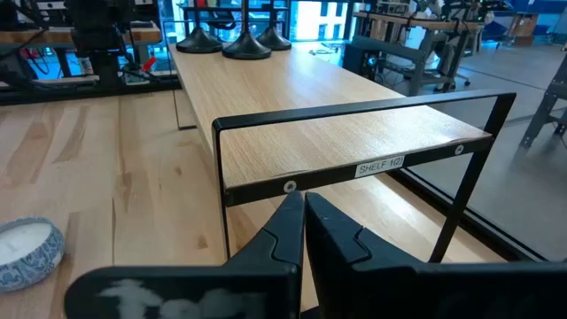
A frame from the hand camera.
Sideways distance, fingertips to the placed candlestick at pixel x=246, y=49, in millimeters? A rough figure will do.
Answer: 59 mm to the left or so.
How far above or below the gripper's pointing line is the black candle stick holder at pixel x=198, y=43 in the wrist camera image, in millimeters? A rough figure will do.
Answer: Looks like 68 mm up.
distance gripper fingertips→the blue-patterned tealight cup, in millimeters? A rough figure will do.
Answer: The gap is 264 mm.
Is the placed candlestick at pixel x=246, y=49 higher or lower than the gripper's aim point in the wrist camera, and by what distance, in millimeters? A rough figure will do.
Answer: About 60 mm up.
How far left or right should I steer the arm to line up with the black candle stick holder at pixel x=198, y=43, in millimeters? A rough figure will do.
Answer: Roughly 132 mm to the left.
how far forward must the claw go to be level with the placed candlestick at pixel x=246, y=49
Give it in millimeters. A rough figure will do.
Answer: Around 314 mm to go.
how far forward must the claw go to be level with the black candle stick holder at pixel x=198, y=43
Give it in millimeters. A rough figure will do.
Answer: The black candle stick holder at pixel x=198, y=43 is 347 mm ahead.
